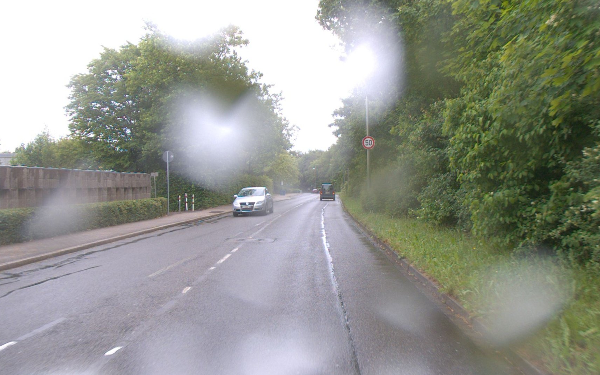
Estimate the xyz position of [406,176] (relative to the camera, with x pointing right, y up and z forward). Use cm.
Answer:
(345, 35, 1817)

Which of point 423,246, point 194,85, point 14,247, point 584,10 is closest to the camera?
point 584,10

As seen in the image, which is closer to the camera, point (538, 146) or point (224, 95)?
point (538, 146)

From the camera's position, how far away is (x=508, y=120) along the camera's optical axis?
25.8 ft

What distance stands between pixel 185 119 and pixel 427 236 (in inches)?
1014

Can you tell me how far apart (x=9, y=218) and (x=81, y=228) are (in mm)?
4344

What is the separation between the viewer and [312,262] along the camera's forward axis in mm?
11164

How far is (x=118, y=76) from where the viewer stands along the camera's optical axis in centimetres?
4139

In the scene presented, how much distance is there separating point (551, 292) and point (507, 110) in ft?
7.16

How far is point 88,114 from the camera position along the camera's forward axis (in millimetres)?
38976

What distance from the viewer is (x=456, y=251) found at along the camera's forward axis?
31.6 feet

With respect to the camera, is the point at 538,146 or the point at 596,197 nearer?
the point at 596,197

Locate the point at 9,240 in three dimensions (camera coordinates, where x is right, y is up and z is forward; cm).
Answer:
(-760, -132, 1498)

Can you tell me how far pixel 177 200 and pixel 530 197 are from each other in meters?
31.4

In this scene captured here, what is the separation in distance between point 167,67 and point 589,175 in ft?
105

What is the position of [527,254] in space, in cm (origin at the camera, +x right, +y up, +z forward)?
(350, -98, 863)

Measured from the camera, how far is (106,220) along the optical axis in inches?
833

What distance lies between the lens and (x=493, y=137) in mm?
7997

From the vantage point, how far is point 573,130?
24.1 feet

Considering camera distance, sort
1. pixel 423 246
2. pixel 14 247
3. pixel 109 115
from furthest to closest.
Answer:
1. pixel 109 115
2. pixel 14 247
3. pixel 423 246

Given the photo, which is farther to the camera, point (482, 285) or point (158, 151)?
point (158, 151)

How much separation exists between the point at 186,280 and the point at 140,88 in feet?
97.1

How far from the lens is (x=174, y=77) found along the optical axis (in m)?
38.0
